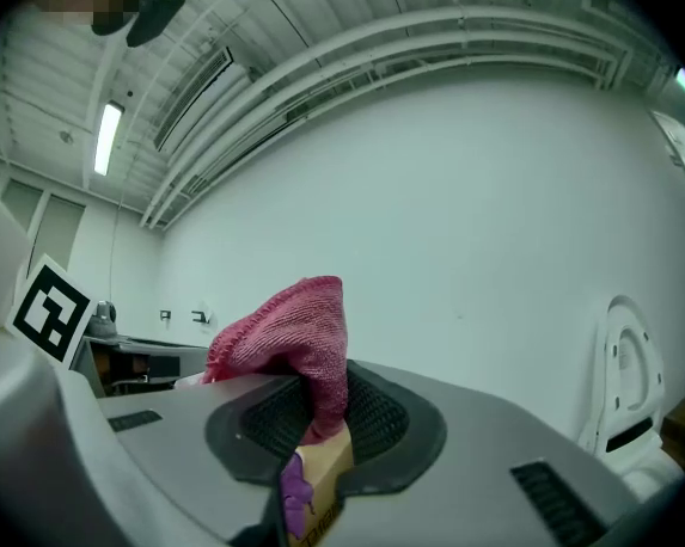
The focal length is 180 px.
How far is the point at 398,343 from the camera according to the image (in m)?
0.707

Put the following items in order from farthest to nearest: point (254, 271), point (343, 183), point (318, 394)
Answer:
point (254, 271) > point (343, 183) > point (318, 394)

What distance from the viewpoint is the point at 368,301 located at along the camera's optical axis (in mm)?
795

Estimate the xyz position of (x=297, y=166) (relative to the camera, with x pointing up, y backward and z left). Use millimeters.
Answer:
(788, -1186, 327)

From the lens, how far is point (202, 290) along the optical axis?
142.1cm

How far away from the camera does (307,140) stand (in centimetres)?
120.9

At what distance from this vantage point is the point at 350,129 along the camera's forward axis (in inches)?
41.46

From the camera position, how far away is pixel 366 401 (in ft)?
0.249

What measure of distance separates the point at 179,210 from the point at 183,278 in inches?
50.64

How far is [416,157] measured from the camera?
2.711 feet

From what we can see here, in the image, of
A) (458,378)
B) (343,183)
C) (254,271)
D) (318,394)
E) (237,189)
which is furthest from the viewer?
(237,189)

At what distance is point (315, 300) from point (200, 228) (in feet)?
7.671

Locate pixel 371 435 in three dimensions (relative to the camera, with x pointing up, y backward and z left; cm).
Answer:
(-7.9, -7.0, -1.5)

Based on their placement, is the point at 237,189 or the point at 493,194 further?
the point at 237,189

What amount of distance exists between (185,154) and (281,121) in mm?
1055

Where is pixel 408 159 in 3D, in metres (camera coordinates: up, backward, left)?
(0.606, -0.844, -0.356)

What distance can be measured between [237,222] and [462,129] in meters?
1.717

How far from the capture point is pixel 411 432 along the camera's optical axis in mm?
44

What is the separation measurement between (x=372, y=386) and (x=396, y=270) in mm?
736

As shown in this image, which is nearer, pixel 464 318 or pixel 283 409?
pixel 283 409

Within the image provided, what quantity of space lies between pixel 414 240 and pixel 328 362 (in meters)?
0.779

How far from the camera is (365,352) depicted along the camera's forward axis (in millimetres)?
755

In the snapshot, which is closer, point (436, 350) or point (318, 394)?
point (318, 394)
